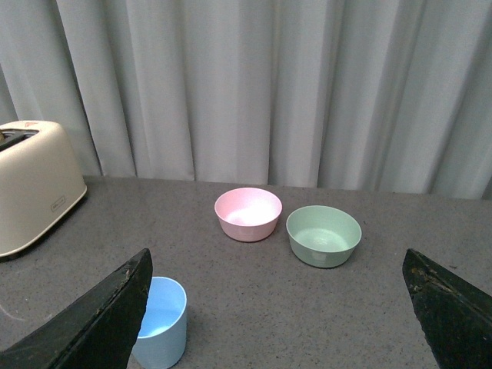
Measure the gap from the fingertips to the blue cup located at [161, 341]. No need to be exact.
About 26 centimeters.

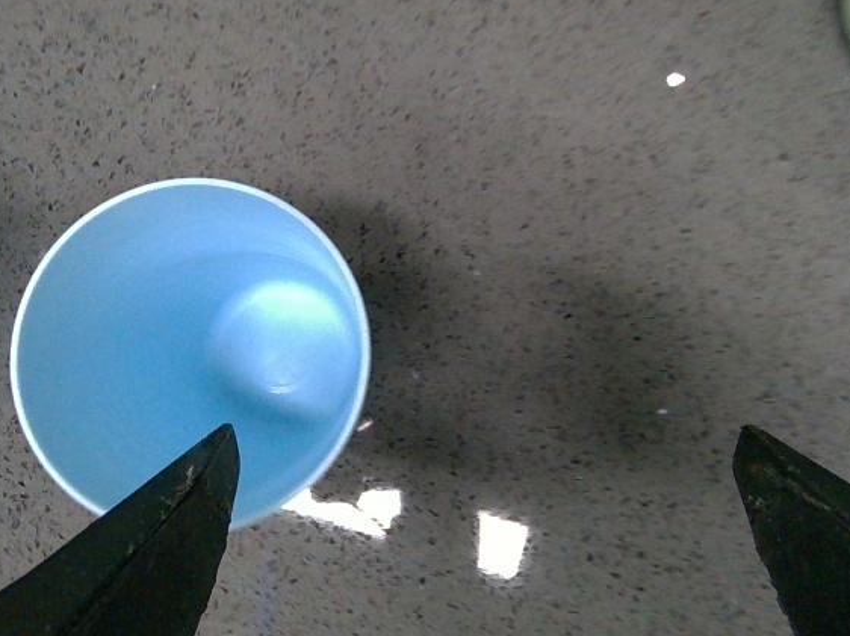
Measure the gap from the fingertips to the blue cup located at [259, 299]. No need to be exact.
About 13 centimeters.

